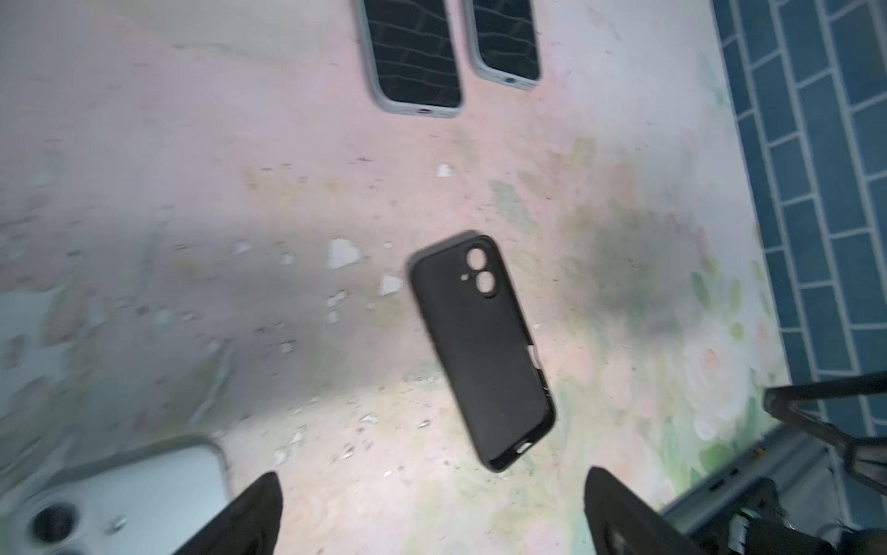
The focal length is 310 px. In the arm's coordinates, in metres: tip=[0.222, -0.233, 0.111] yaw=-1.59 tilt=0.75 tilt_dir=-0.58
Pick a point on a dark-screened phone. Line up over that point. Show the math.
Dark-screened phone: pixel (412, 52)
Where the gripper would land: (350, 419)
Gap right in the picture ≈ 0.033 m
Gap up in the picture ≈ 0.237 m
Picture right, in the arm's axes = (cos(yaw), sin(yaw)) = (cos(-1.59), sin(-1.59)) = (-0.019, -1.000)
Picture up, in the arm's axes = (-sin(yaw), cos(yaw)) = (1.000, -0.019)
Move = gap right × picture right + gap up × picture up = 0.033 × (-0.019, -1.000) + 0.237 × (1.000, -0.019) = (0.236, -0.038) m
New position = tip + move = (0.222, -0.233) + (0.236, -0.038) = (0.458, -0.271) m
Distance to move = √(0.236² + (-0.038)²) = 0.239 m
Lined up already (within 0.02 m)? 0.239 ≥ 0.02, so no
